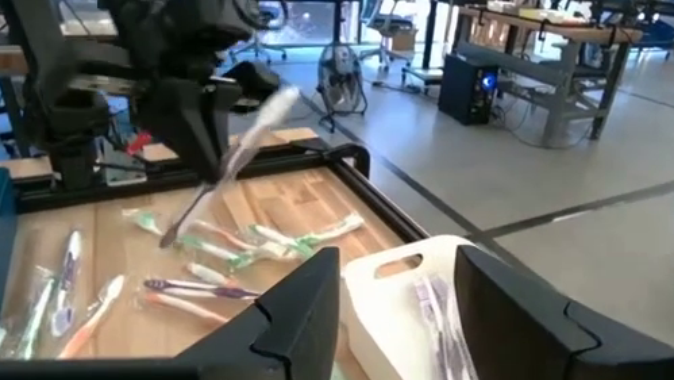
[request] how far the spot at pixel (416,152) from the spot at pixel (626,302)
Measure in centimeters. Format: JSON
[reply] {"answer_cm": 159.0}
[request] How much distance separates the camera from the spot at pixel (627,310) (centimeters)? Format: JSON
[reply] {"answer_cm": 167.8}
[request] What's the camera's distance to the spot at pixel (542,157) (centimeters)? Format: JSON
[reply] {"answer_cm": 297.0}
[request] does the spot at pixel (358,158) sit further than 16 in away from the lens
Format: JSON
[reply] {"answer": true}
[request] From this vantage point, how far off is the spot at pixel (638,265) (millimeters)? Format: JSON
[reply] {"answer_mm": 1936}
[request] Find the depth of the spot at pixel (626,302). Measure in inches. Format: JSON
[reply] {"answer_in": 67.6}
